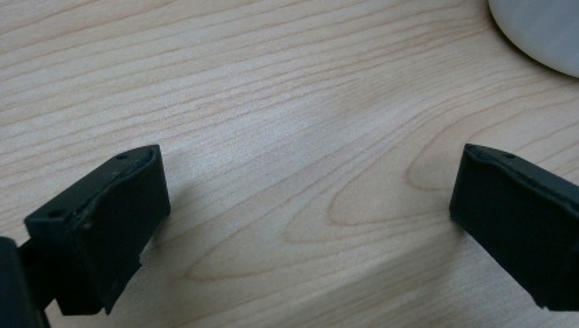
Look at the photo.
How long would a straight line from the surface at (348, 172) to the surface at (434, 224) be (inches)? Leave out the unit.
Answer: 1.3
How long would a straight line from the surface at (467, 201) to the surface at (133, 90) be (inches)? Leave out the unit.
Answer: 4.8
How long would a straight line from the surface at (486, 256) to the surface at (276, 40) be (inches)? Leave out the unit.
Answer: 4.4
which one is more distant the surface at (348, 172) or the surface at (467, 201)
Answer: surface at (348, 172)
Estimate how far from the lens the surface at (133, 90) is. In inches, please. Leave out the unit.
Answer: 4.5
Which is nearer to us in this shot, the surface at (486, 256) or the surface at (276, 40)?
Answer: surface at (486, 256)
